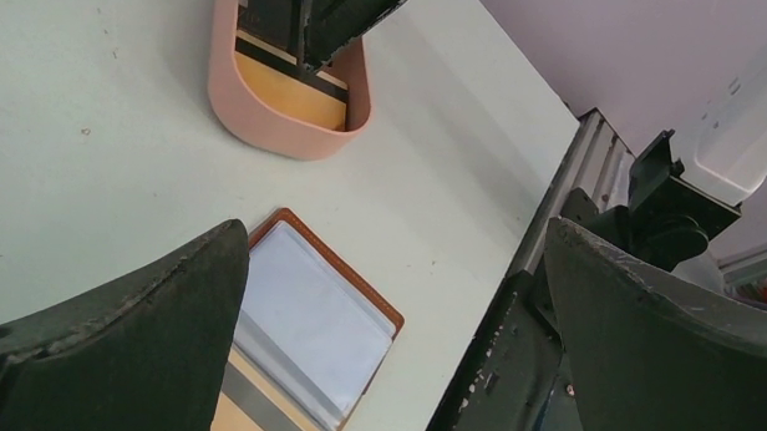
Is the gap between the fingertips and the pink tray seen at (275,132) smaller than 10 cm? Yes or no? No
